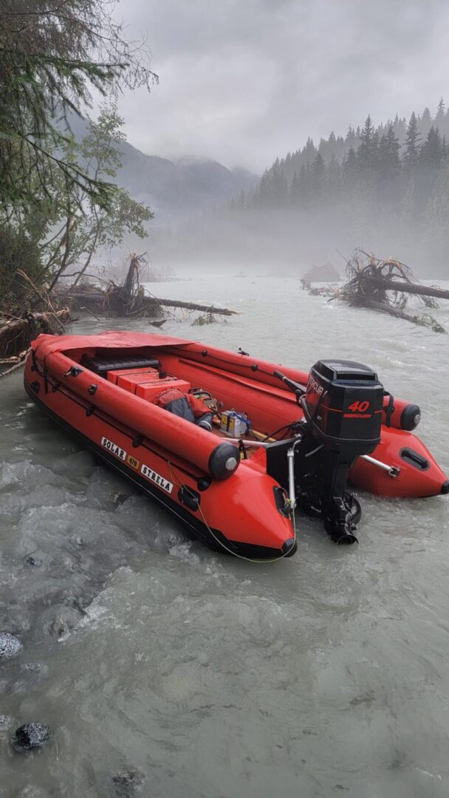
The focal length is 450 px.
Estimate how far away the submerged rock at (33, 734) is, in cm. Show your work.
Edge pixels: (12, 736), (50, 736)
True span ≈ 14.4 cm
Apparent span = 50 − 12 = 38 px
Depth = focal length × true span ÷ apparent span = 450 × 14.4 ÷ 38 = 170.5 cm
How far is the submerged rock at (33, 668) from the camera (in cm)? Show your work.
Edge pixels: (21, 665), (48, 670)
True span ≈ 12.5 cm
Apparent span = √((48 − 21)² + (670 − 665)²) = 27 px
Depth = focal length × true span ÷ apparent span = 450 × 12.5 ÷ 27 = 208.3 cm
